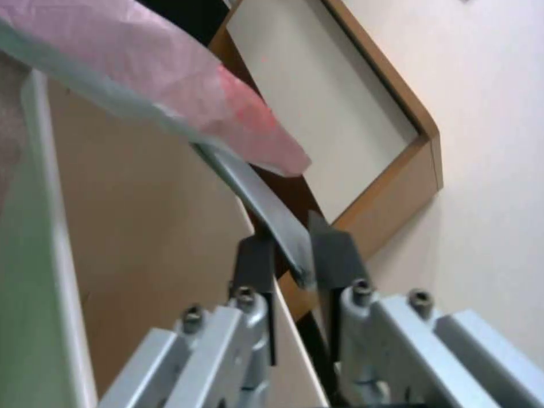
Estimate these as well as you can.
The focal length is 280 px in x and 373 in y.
The camera is separated from the point at (447, 45) by 63 centimetres.
The z-distance from the camera to the point at (476, 300) is 56 centimetres.
From the viewpoint of this photo, the point at (311, 81) is 44 centimetres away.
The distance from the camera to the point at (511, 94) comes out to 56 centimetres.
The distance between the lens and the point at (462, 68) is 61 centimetres.
Relative to the camera, the point at (500, 300) sits at a depth of 54 centimetres.
